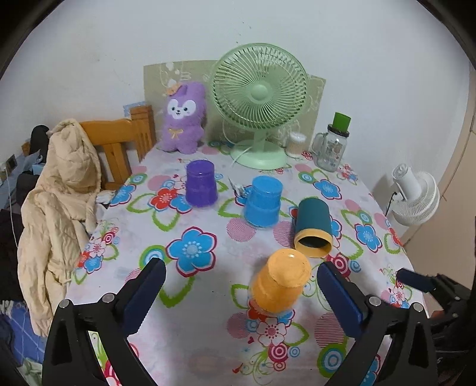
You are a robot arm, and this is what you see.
- Is it the orange cup near (x=278, y=284) or the blue cup near (x=263, y=200) that's farther from the camera?
- the blue cup
- What's the grasp width for the purple cup near (x=200, y=185)?
- 2.3 inches
- what is distance of the purple plush toy to the camera
- 18.8 inches
- how far is it the orange cup near (x=278, y=284) to the green fan near (x=258, y=82)
- 14.1 inches
- How wide does the hand have to open to take the blue cup near (x=263, y=200)?
- 2.3 inches
